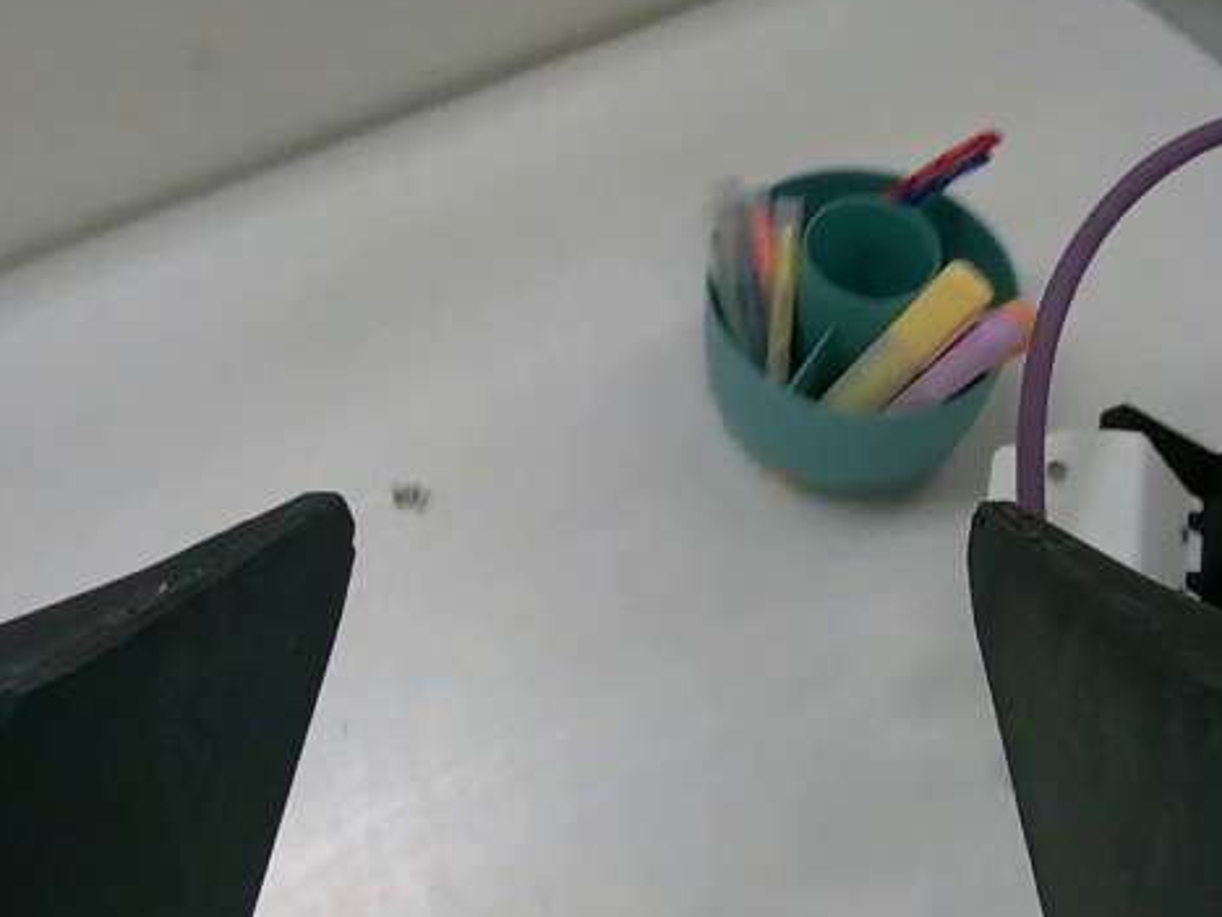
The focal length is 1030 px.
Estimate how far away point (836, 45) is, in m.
0.709
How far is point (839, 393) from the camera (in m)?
0.470
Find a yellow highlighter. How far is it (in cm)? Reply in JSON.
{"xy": [959, 291], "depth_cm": 43.2}
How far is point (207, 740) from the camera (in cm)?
10.7
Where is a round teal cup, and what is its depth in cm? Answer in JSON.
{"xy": [826, 450], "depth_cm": 47.5}
